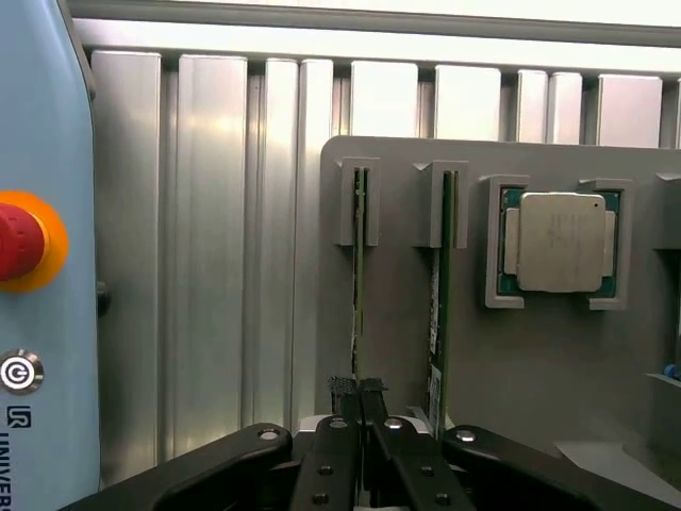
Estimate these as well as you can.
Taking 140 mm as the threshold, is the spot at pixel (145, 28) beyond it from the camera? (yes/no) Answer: yes
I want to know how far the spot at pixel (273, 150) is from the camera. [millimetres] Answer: 196 mm
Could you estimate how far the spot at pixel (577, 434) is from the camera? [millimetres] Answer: 200 mm
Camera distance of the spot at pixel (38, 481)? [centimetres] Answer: 16.2 cm
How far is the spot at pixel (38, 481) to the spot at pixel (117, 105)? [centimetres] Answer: 16.1 cm
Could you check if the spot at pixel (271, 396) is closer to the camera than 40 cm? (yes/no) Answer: yes
